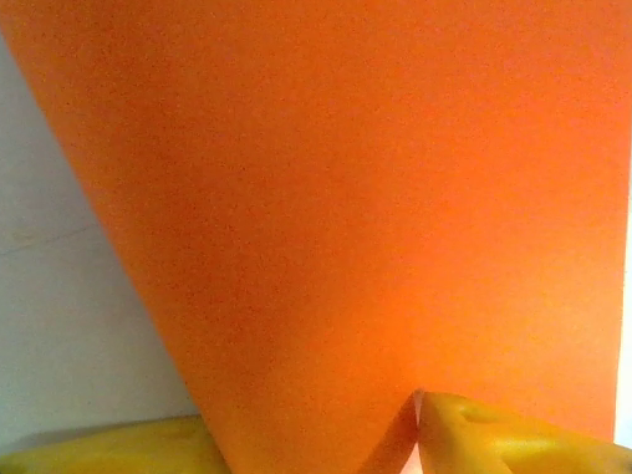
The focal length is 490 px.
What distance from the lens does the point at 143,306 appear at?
2.83 inches

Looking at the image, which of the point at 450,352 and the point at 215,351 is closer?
the point at 215,351

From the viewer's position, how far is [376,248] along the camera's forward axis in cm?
7.9

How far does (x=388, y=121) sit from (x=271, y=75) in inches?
0.75

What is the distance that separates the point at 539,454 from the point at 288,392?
0.127 feet

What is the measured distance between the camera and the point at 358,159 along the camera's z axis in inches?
2.86

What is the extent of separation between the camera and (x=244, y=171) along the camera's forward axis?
0.067 m

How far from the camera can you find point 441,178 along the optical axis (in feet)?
0.261

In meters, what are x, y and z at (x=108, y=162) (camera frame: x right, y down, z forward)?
(-0.026, -0.009, 0.060)

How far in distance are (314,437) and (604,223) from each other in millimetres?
72

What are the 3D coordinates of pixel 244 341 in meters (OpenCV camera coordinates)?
(-0.011, 0.016, 0.075)

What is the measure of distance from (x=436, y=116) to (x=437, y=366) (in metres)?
0.048

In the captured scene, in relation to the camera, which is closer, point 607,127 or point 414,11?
point 414,11

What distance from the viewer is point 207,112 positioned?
0.062 m

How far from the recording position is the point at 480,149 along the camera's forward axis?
0.081m

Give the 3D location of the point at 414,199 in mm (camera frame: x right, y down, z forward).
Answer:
(16, -6, 79)

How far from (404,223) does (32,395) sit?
0.063 meters

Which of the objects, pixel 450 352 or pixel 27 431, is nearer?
pixel 27 431

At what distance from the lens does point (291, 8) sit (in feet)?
0.201

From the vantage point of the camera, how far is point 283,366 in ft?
0.258
